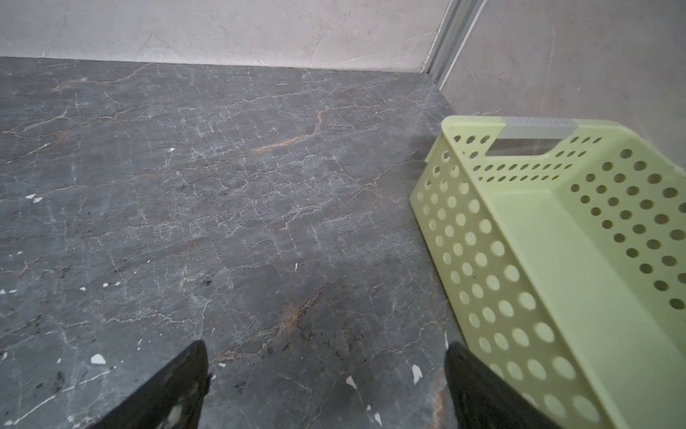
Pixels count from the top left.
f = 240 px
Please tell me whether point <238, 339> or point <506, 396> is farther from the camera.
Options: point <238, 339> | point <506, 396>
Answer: point <238, 339>
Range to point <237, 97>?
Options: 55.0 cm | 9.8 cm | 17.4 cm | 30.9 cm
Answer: 30.9 cm
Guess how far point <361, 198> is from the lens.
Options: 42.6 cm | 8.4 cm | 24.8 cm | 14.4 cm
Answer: 24.8 cm
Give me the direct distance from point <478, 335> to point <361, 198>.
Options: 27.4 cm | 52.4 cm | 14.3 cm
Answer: 14.3 cm
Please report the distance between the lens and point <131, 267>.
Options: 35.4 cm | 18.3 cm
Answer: 18.3 cm
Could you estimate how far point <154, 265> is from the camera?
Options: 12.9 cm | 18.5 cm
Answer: 18.5 cm
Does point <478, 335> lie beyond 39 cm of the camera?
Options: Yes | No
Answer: No
